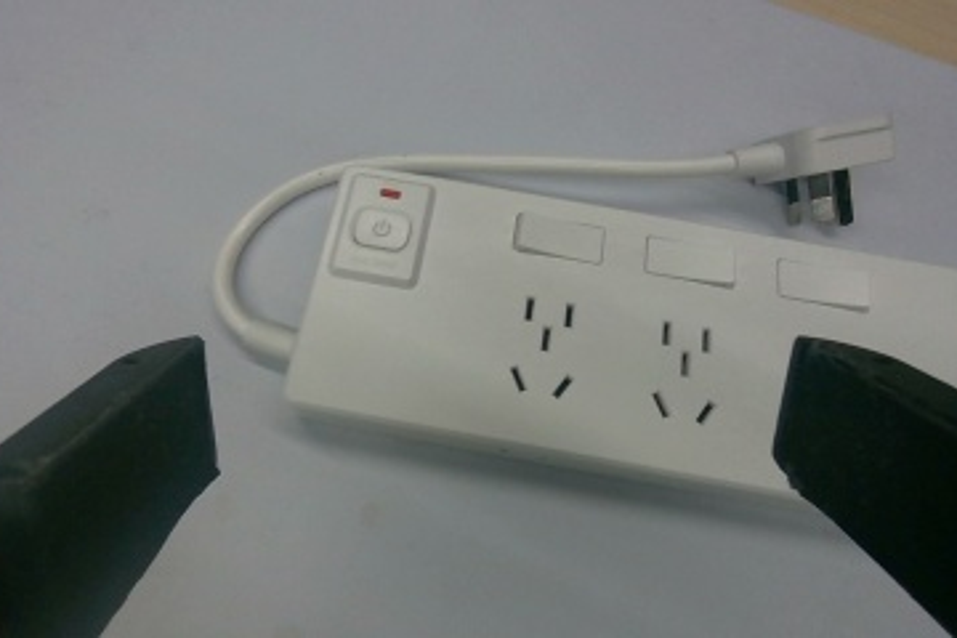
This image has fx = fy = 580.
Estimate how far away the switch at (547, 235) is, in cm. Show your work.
Real size: about 2.8 cm
Edge pixels: (518, 231), (602, 245)
Size in pixels = sqrt((602 - 518)^2 + (245 - 231)^2) = 85 px
Depth = focal length * real size / size in pixels = 580 * 2.8 / 85 = 19.1 cm
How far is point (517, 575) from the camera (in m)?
0.181
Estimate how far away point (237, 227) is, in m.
0.213
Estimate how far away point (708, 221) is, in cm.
22.4
